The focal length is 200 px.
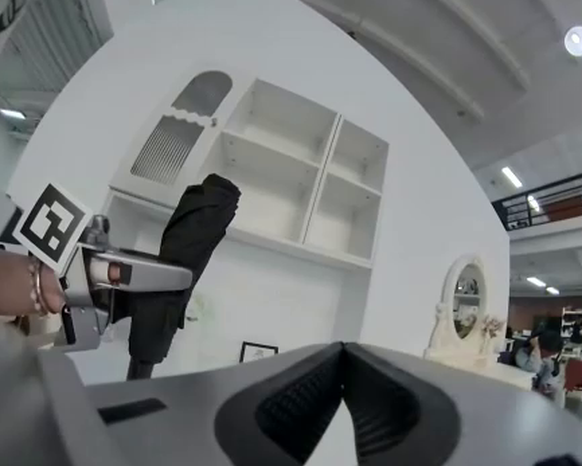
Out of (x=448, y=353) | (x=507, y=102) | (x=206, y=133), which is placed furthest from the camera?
(x=507, y=102)

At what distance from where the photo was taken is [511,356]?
0.836 m

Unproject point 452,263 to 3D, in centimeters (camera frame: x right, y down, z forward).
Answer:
(111.7, 21.4, 111.4)

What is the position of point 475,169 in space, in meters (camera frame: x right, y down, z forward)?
(4.422, -1.697, 3.575)

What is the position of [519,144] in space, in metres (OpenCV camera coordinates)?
(4.834, -2.157, 2.471)

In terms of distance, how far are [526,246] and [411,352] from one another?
143.58 inches

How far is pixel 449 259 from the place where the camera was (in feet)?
3.652

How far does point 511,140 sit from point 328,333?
5661mm

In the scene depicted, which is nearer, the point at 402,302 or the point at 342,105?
the point at 402,302

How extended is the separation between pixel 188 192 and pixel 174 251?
0.072 m

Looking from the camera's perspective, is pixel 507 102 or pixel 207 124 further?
pixel 507 102

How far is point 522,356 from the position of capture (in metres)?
0.722

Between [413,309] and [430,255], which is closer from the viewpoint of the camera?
[413,309]

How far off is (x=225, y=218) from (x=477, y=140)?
6040 mm

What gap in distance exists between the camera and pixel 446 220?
3.843 ft

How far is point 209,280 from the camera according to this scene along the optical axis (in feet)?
2.774

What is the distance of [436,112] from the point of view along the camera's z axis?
135.42 inches

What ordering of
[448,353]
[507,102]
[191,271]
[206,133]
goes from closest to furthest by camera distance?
[191,271]
[206,133]
[448,353]
[507,102]

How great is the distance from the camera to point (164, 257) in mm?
231

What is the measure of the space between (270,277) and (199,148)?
572 millimetres

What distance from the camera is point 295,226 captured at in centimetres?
94.2

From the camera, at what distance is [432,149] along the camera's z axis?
1.282m

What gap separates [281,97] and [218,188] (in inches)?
32.29
